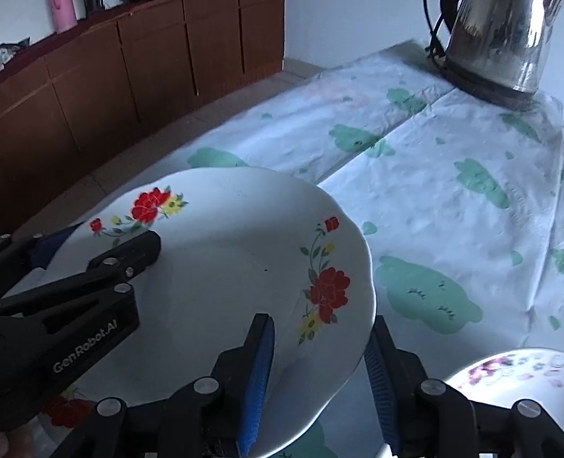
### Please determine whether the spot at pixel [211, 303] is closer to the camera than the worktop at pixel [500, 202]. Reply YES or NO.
YES

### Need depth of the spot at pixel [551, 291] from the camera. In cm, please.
About 17.8 centimeters

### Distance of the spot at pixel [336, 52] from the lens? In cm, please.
About 193.6 centimeters

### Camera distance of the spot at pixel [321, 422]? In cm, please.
About 14.1 centimeters

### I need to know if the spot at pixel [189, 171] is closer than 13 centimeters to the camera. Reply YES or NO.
NO

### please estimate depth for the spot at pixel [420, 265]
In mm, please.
About 202 millimeters

